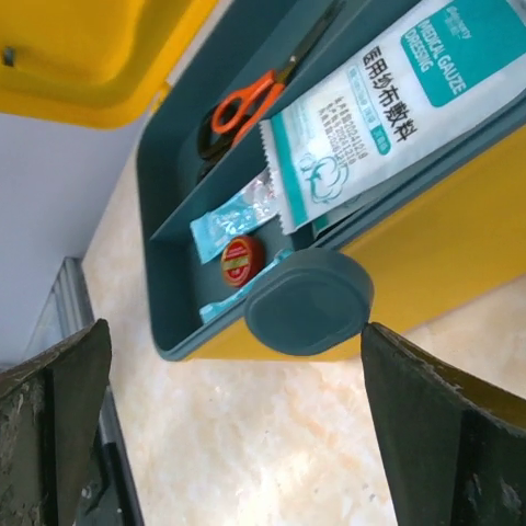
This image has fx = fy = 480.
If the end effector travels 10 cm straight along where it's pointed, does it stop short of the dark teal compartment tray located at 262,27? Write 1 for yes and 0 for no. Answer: 1
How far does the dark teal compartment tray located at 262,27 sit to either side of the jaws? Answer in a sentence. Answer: The lateral shift required before the jaws line up with the dark teal compartment tray located at 262,27 is 0.012 m to the right.
